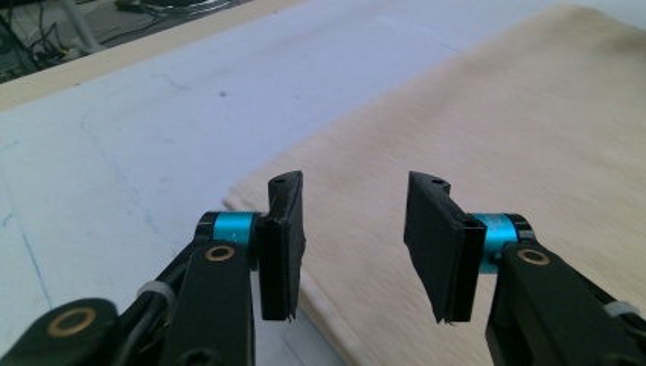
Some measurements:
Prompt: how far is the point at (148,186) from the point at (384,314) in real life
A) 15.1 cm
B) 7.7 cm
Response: A

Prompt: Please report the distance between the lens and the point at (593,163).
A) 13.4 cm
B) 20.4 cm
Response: B

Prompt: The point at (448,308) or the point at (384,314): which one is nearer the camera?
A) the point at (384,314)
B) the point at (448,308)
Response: B

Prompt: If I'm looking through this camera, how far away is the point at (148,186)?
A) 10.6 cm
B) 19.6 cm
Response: B

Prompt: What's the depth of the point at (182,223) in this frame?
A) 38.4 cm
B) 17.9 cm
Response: B

